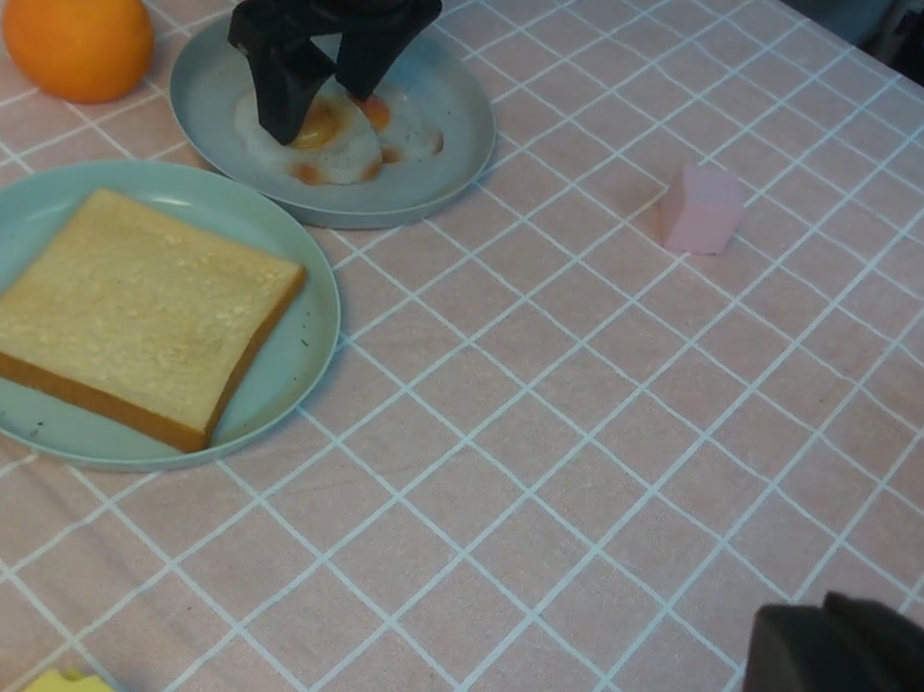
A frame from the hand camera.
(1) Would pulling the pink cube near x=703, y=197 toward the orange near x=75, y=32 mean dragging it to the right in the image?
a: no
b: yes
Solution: a
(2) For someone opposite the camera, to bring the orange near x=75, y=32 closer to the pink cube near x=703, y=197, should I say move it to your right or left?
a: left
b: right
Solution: a
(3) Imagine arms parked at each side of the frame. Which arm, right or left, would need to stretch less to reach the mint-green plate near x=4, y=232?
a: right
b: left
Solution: b
